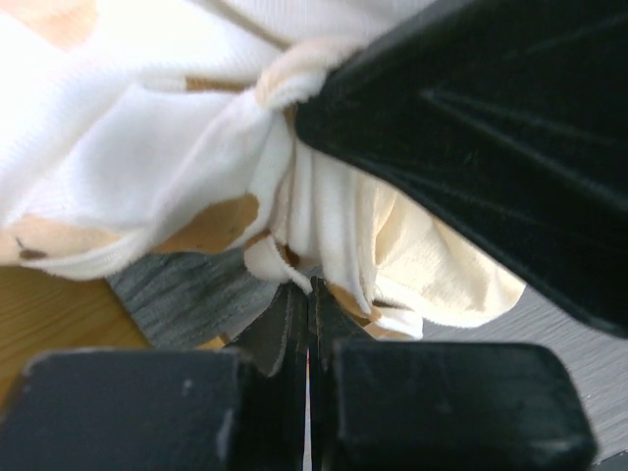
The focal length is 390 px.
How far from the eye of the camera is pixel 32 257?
93 mm

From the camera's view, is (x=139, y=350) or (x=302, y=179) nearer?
(x=139, y=350)

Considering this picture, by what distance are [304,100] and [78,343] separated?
0.492 feet

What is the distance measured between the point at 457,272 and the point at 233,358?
0.505 feet

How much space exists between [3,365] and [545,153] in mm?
170

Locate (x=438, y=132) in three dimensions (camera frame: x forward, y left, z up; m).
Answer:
(0.072, -0.023, 0.020)

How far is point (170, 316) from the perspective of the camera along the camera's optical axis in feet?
0.666

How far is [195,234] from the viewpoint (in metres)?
0.102

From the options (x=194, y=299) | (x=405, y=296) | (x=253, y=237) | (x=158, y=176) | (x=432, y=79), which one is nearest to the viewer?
(x=432, y=79)

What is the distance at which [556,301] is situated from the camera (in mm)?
71

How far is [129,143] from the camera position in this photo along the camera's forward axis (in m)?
0.086

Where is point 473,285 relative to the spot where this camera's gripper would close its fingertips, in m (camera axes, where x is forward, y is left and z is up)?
(0.021, -0.073, -0.003)

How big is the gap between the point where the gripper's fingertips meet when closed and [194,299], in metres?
0.083

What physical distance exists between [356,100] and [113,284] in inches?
6.86

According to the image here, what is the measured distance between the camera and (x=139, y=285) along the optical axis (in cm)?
20.0

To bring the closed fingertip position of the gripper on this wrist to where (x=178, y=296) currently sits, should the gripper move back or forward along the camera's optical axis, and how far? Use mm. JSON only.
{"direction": "forward", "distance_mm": 54}

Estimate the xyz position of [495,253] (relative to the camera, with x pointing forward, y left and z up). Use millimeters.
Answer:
(76, -36, -3)

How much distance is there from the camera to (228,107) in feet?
0.287

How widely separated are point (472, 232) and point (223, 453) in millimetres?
64

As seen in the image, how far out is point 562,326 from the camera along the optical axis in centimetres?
29.6

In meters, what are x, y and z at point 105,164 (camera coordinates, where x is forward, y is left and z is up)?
(0.085, 0.047, 0.016)

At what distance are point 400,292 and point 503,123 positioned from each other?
11.7 cm

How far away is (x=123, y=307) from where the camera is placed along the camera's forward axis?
206 mm

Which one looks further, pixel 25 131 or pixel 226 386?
pixel 25 131

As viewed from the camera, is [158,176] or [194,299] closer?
[158,176]

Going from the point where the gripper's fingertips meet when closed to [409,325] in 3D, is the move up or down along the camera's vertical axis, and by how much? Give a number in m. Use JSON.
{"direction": "down", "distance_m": 0.021}

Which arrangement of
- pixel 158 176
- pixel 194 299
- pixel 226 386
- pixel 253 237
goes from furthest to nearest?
pixel 194 299, pixel 253 237, pixel 158 176, pixel 226 386
